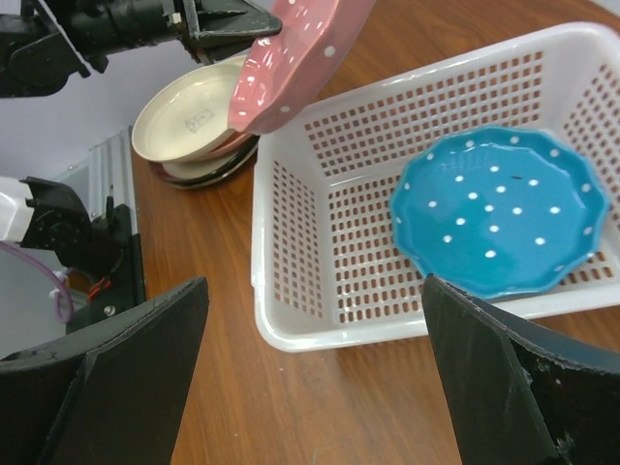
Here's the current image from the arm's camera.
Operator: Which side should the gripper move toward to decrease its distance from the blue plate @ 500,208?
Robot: right
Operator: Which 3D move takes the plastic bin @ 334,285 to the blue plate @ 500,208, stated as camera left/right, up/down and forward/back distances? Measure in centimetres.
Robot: right 16.7 centimetres / up 8.2 centimetres / back 3.6 centimetres
